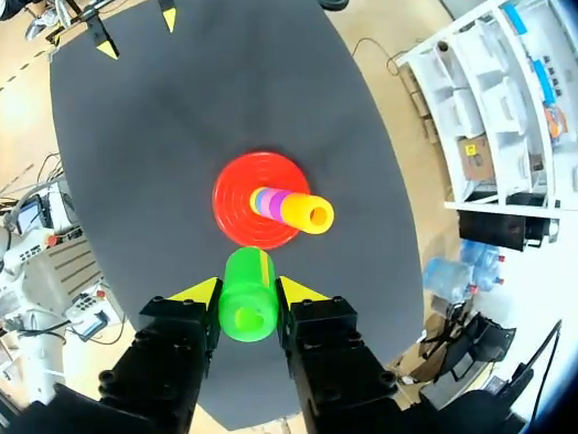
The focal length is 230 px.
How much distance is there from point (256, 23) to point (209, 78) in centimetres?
17.6

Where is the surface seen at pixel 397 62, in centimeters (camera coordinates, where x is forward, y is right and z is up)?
(130.2, 84.8, 108.9)

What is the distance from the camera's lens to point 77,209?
1.048 ft

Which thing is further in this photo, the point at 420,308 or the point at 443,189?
the point at 443,189

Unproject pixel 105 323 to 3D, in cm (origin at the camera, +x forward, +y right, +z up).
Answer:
(68.4, -74.6, -48.0)

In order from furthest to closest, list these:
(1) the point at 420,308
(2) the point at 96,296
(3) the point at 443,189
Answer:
1. (3) the point at 443,189
2. (1) the point at 420,308
3. (2) the point at 96,296

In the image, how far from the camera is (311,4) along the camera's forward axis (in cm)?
39.1

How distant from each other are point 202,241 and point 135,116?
0.269 metres

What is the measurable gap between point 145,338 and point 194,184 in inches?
13.78

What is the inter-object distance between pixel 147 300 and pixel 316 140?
457 mm

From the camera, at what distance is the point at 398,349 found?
56.4cm

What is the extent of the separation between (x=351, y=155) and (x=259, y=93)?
0.217m

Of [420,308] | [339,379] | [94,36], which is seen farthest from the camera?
[420,308]

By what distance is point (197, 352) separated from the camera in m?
0.067

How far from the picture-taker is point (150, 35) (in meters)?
0.311

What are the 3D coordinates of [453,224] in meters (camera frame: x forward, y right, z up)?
(1.632, 1.418, -0.100)

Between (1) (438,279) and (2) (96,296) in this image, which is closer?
(2) (96,296)

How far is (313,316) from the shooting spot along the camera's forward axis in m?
0.081

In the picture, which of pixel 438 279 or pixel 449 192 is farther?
pixel 449 192

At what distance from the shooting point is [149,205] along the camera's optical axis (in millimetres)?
362

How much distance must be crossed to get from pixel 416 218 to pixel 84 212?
1757 millimetres

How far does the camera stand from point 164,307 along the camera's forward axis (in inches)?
3.04

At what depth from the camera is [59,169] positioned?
68.9 cm
